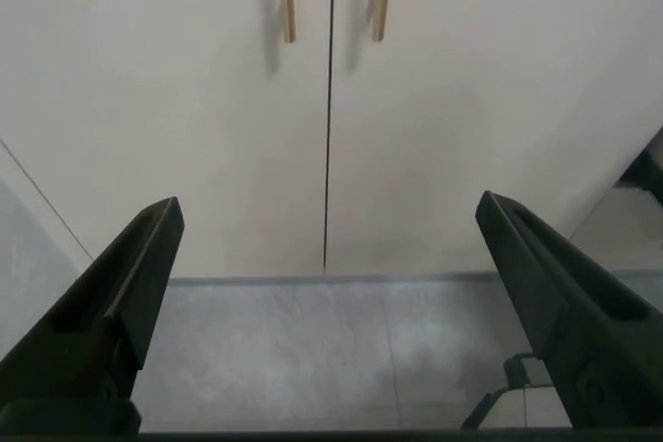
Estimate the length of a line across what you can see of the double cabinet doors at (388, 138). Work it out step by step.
Real size ≈ 76.4 cm
Endpoints: (0, 138), (650, 138)
Apparent size = 650 − 0 = 650 px
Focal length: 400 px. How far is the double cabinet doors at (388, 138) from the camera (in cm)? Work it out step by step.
Distance from the camera = focal length × real size ÷ apparent size = 400 × 76.4 ÷ 650 = 47.0 cm
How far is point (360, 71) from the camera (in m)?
0.394
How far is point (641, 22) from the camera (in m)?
0.364
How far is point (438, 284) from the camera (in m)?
0.772
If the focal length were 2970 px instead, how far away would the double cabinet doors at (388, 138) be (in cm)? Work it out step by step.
Distance from the camera = focal length × real size ÷ apparent size = 2970 × 76.4 ÷ 650 = 349.1 cm
